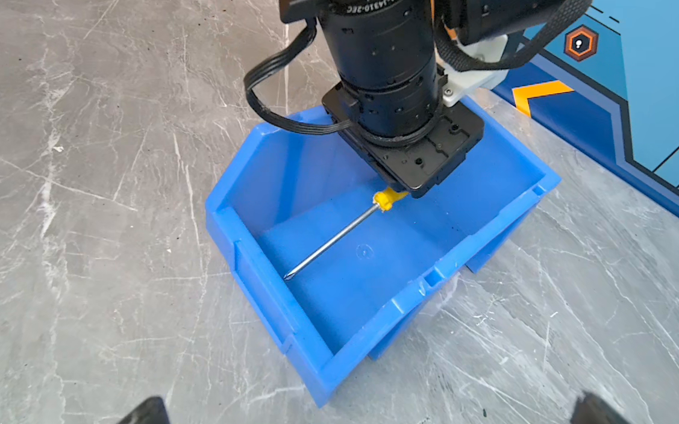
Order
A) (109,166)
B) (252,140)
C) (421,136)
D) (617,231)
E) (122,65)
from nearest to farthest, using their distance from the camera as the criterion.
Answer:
1. (421,136)
2. (252,140)
3. (109,166)
4. (122,65)
5. (617,231)

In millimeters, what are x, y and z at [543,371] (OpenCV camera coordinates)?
(176, 128, 344)

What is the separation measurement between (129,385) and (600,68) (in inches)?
24.93

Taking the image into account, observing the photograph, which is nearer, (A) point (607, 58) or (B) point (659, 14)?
(B) point (659, 14)

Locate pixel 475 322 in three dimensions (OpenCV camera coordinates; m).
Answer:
(0.122, 0.091, 0.357)

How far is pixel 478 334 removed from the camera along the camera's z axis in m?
0.35

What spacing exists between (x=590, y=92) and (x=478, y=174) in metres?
0.33

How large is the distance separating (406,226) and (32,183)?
0.31 m

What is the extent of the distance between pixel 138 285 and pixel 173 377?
7.0cm

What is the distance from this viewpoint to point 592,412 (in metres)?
0.09

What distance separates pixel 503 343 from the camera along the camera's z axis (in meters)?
0.35

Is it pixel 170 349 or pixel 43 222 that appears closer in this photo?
pixel 170 349

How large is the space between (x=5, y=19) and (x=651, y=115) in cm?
78.8

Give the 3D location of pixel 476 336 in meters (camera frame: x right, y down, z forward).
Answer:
(0.120, 0.100, 0.350)

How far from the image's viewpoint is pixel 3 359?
26.8 cm

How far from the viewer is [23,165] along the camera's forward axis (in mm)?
347

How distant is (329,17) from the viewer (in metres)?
0.18

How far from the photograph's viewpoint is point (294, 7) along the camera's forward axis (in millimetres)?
182

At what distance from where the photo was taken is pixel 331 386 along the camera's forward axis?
0.24 metres

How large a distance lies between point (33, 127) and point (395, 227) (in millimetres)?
331

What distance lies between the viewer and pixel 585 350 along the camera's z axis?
367 millimetres

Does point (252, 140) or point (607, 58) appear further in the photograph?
point (607, 58)

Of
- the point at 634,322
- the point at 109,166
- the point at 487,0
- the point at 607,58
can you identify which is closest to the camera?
the point at 487,0
